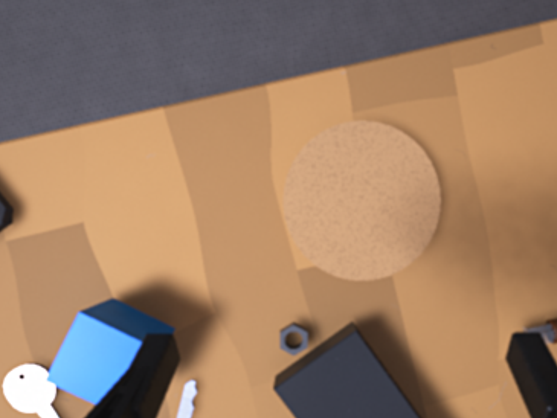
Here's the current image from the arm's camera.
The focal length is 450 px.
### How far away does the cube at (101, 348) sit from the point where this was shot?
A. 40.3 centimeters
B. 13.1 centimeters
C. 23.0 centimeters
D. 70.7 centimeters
C.

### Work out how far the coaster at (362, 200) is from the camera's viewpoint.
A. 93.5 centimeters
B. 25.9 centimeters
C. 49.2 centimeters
B.

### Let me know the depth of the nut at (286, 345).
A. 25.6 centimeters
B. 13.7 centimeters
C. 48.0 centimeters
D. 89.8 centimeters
A.

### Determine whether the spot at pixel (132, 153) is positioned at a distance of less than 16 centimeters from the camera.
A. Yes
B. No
B.

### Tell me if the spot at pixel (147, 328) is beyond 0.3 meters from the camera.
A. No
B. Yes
A.

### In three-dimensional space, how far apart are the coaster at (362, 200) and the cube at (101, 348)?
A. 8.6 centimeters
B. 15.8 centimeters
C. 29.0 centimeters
B.

